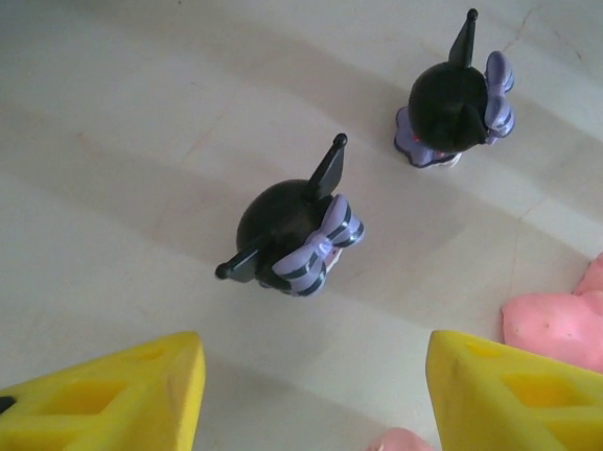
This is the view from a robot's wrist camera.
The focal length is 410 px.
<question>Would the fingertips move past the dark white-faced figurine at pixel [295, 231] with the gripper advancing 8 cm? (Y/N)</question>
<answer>Y</answer>
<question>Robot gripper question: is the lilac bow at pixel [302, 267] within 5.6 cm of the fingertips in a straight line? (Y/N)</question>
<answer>Y</answer>
